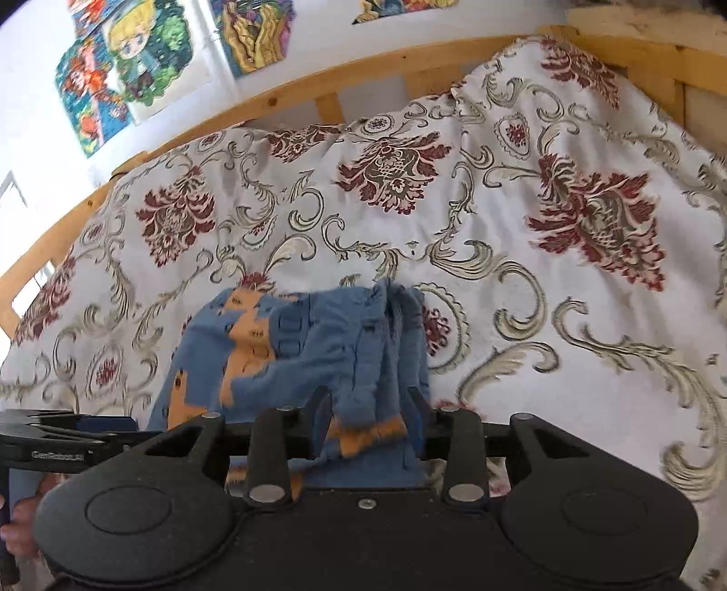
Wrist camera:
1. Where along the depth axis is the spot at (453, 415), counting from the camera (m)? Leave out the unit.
0.090
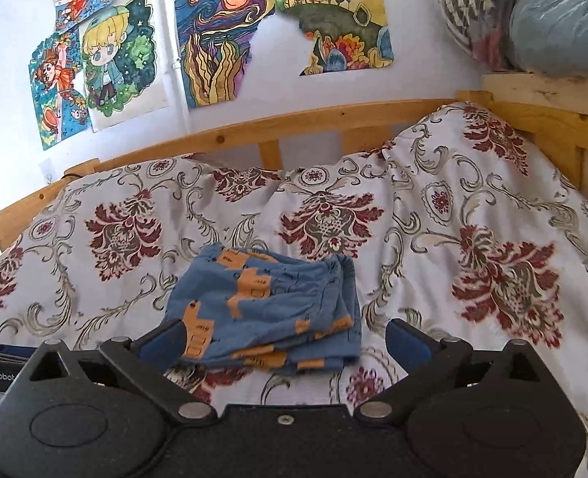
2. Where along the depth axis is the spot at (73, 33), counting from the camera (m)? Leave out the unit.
0.597
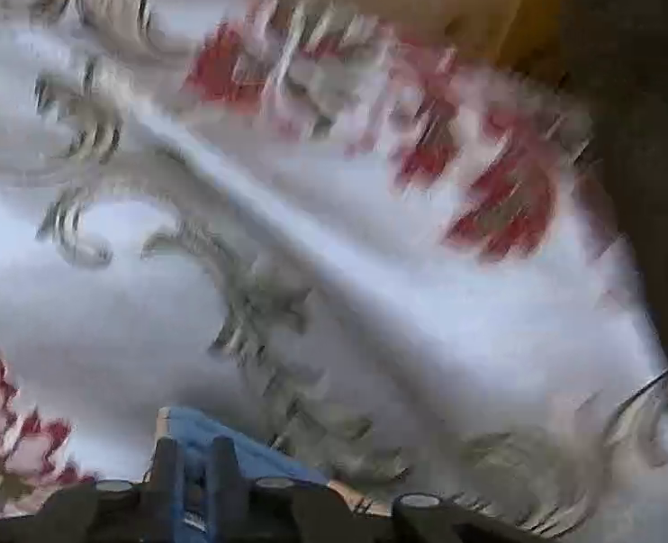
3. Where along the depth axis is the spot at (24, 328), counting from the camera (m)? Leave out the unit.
0.178
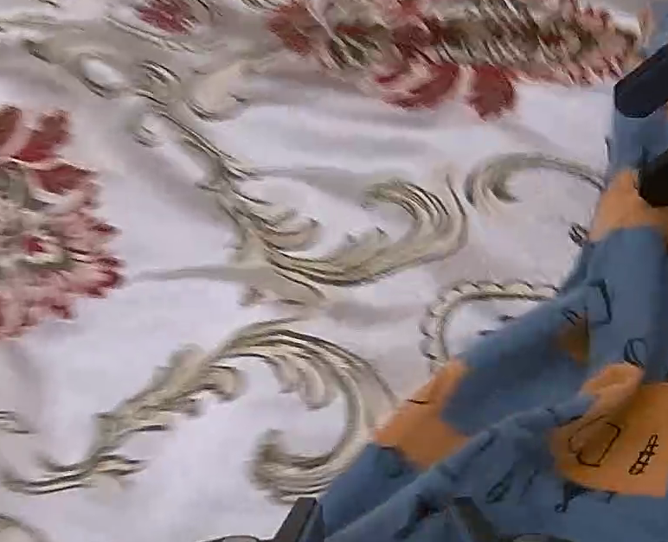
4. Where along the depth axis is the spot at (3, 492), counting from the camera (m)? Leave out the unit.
0.220
